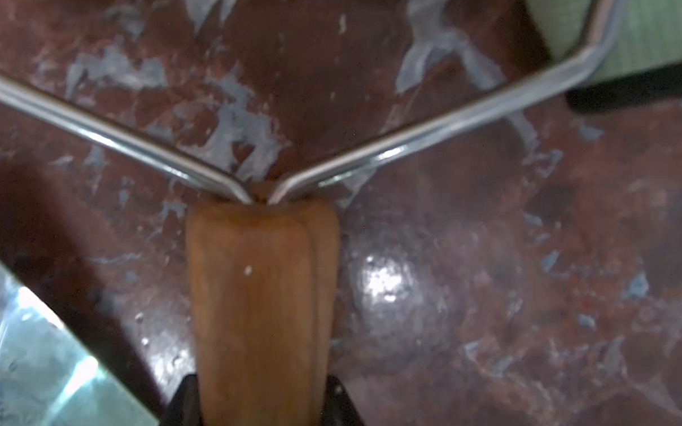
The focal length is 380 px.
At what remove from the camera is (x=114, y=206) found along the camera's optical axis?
81 mm

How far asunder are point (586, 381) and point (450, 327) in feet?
0.133

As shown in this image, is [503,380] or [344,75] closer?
[344,75]

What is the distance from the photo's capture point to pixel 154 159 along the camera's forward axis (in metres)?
0.075

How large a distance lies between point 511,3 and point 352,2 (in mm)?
33

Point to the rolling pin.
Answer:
(256, 290)

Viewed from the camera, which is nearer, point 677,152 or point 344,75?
point 344,75

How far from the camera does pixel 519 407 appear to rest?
0.397 feet

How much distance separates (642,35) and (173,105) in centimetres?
8.5

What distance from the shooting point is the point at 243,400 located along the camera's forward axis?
0.234 ft

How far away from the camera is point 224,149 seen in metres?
0.082

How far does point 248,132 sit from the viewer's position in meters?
0.082

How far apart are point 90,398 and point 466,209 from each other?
0.331 ft

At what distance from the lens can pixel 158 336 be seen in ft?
0.306

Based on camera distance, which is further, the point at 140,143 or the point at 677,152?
the point at 677,152

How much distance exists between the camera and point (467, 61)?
8.8 centimetres

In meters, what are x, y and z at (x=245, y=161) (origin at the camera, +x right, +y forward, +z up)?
(-0.022, 0.084, 0.011)

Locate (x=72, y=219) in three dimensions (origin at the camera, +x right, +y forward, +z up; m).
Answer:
(-0.063, 0.079, -0.002)
